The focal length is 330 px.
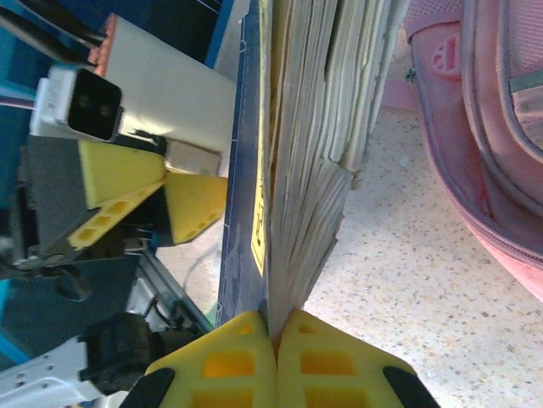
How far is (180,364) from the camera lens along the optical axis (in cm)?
6.5

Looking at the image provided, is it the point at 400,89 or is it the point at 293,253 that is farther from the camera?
the point at 400,89

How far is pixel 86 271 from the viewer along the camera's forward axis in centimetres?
67.7

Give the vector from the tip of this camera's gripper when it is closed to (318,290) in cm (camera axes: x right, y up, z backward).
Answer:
(4.6, -5.1, -25.2)

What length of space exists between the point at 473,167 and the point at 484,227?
49 millimetres

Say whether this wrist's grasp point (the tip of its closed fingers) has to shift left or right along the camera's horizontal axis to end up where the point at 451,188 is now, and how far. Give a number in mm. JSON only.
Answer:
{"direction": "right", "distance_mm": 110}

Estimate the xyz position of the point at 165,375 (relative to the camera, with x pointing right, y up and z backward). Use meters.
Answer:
(-0.020, -0.031, -0.061)

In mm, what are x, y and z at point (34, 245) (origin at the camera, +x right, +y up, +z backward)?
(-127, -20, -175)

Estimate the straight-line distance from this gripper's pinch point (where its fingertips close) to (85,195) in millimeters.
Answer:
114

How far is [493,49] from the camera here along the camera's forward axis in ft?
0.663

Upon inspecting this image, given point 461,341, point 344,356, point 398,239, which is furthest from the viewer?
point 398,239

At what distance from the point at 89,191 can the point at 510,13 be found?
0.247 metres

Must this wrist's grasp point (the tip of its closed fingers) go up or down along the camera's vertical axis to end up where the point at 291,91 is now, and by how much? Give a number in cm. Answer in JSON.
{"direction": "up", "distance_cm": 5.9}

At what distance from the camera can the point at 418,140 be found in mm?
291

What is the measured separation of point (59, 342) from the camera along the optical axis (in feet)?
2.213

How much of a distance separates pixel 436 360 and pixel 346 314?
86mm

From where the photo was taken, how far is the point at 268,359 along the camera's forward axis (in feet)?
0.217

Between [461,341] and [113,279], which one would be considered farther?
[113,279]

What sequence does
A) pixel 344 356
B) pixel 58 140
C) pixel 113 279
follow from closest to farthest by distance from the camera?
1. pixel 344 356
2. pixel 58 140
3. pixel 113 279

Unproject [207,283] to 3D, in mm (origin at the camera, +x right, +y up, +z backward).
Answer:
(-100, -116, -509)

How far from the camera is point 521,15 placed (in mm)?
184

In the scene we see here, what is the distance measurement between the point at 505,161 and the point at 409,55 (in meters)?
0.164

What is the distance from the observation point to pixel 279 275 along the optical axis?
0.078 m

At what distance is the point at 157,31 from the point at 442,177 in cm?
61.4

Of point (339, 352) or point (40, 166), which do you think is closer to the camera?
point (339, 352)

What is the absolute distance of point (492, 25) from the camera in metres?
0.204

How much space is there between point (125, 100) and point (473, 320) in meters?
0.440
